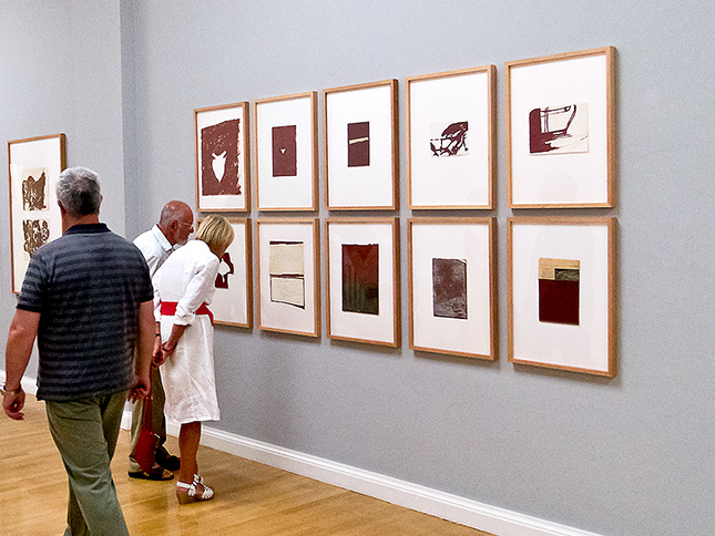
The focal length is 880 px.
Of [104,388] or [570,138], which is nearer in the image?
[104,388]

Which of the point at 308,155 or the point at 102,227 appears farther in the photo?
the point at 308,155

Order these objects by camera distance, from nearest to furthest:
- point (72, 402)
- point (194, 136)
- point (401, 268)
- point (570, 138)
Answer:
point (72, 402)
point (570, 138)
point (401, 268)
point (194, 136)

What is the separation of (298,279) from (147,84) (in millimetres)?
2330

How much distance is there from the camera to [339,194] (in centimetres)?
559

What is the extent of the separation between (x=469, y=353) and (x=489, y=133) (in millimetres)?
1208

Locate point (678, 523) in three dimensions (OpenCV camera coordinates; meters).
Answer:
(1.44, 1.16, 4.27)

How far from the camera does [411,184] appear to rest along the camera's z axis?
17.0 feet

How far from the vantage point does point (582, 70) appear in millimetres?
4423

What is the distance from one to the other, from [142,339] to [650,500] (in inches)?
98.4

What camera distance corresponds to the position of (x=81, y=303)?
12.3ft

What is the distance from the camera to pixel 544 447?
4719mm

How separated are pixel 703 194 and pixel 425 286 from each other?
1.60 meters

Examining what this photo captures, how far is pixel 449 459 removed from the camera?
5.12 meters

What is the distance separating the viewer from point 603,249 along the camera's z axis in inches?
174

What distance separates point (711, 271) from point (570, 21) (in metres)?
1.39

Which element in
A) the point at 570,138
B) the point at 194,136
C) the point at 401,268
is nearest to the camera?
the point at 570,138

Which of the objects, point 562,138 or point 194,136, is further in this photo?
point 194,136

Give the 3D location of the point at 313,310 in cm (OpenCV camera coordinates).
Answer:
(-30, 28, 582)

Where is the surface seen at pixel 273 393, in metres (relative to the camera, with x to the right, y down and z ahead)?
(-0.60, 0.88, 6.18)

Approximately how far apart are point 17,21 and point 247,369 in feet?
15.4

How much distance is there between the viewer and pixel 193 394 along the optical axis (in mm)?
5295

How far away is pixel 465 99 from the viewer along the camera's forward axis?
4884mm
